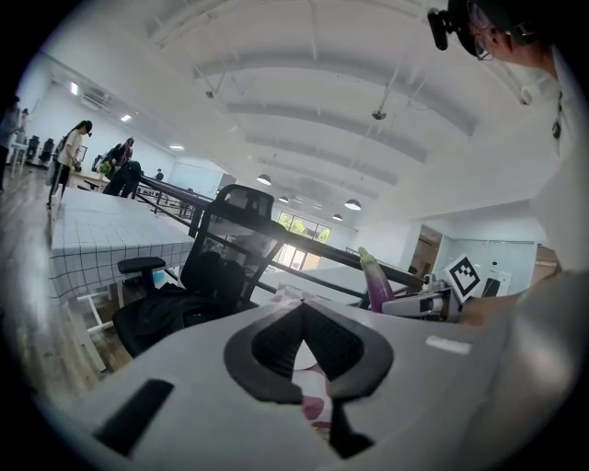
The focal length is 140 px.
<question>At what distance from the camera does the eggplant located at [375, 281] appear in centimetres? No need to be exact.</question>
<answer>approximately 23 cm</answer>
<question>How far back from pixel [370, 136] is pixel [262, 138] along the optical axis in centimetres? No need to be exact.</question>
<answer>approximately 147 cm</answer>
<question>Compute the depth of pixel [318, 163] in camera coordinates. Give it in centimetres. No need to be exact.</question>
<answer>approximately 444 cm</answer>
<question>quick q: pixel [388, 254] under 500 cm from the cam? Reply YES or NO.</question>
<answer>YES</answer>
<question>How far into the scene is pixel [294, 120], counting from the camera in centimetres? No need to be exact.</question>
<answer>approximately 307 cm</answer>
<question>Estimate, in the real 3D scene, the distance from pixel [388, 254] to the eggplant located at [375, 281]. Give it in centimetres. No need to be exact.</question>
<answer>approximately 440 cm</answer>
